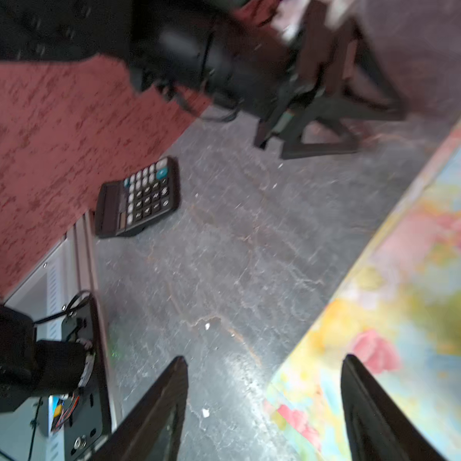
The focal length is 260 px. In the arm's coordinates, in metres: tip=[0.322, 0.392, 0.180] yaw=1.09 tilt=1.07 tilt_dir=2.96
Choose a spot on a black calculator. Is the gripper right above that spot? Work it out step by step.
Black calculator: at (139, 197)
Where the gripper would land: (352, 383)
Offset right in the picture ≈ -0.305 m
Offset up in the picture ≈ 0.257 m
Picture right, in the arm's axes = (cos(yaw), sin(yaw)) = (cos(1.09), sin(1.09)) = (0.462, 0.887)
Picture up, in the arm's axes = (-sin(yaw), cos(yaw)) = (-0.887, 0.462)
Move = offset right × picture right + offset up × picture up = -0.305 × (0.462, 0.887) + 0.257 × (-0.887, 0.462) = (-0.369, -0.152) m
Target = tip + move = (0.322, 0.392) + (-0.369, -0.152) = (-0.047, 0.240) m
Length of the move = √((-0.369)² + (-0.152)²) = 0.399 m
Lined up (within 0.02 m)? 0.399 ≥ 0.02, so no
